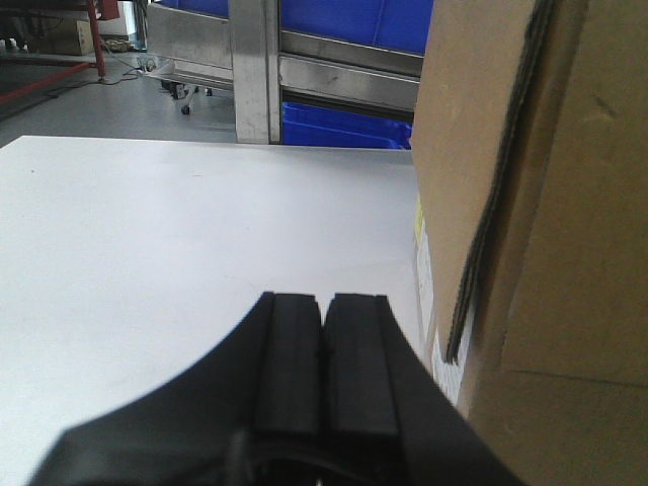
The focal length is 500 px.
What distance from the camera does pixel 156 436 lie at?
61 mm

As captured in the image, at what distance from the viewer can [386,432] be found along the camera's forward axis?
0.233 ft

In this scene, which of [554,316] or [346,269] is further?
[346,269]

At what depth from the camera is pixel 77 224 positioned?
1.462 feet

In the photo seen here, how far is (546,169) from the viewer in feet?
0.439

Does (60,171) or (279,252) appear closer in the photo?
(279,252)

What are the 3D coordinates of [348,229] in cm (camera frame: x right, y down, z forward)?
(3.4, 0.8, 46.2)

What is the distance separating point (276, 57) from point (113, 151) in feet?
0.736

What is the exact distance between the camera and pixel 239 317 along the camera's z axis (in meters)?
0.345

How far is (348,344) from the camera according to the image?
0.091m

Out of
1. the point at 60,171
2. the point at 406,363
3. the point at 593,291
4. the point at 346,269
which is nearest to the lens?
the point at 406,363

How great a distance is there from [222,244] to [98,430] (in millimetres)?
371

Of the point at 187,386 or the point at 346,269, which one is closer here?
the point at 187,386

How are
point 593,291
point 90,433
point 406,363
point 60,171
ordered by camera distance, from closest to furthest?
point 90,433, point 406,363, point 593,291, point 60,171

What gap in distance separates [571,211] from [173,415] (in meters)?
0.117

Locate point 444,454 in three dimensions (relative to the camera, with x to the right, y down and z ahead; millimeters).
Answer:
(17, 30, 66)

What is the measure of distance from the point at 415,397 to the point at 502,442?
0.125m

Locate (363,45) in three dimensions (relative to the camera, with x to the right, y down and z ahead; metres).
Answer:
(0.064, -0.220, 0.630)

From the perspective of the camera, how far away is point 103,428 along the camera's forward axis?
0.062 m

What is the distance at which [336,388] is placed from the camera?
3.12 inches

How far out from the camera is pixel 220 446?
60 mm

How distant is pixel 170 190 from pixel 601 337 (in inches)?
17.03

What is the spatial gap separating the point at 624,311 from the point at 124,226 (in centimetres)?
39.3
